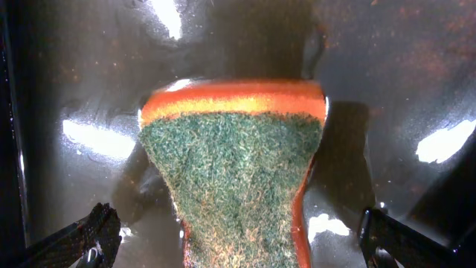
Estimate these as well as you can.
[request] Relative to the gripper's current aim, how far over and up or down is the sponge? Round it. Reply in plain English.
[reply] 0.00 meters to the left and 0.04 meters up, then it's aligned.
